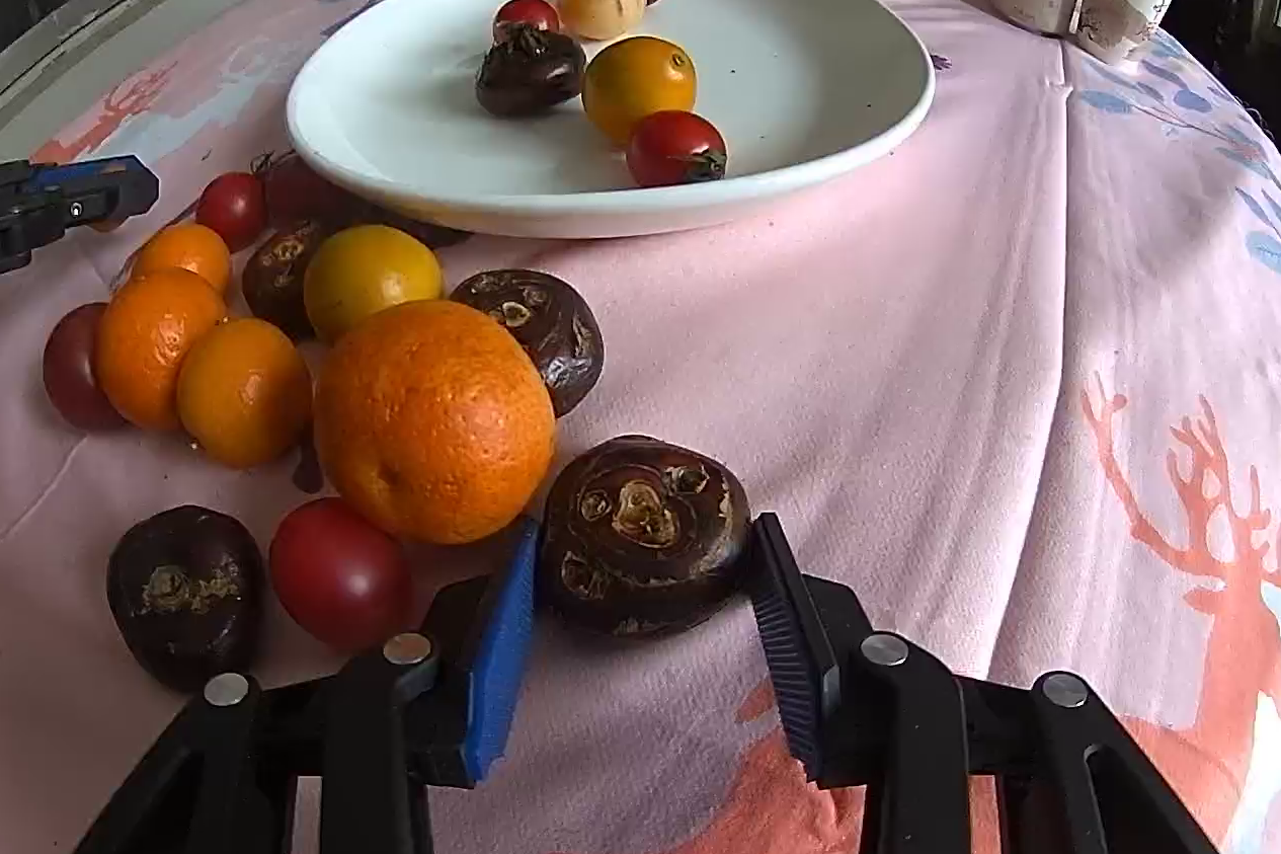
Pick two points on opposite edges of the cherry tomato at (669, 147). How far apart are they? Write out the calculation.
True size ≈ 2.8 cm
Opposite edges: (626, 152), (723, 141)
Size in the image = √((723 - 626)² + (152 - 141)²) = 98 px
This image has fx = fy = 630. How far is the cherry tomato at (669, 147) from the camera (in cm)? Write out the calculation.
Distance = focal length × true size / size in the image = 630 × 2.8 / 98 = 18.0 cm
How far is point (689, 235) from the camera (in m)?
0.188
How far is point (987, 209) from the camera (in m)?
0.198
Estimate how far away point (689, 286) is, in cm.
17.6
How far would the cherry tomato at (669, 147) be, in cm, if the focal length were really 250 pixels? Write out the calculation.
Distance = focal length × true size / size in the image = 250 × 2.8 / 98 = 7.1 cm
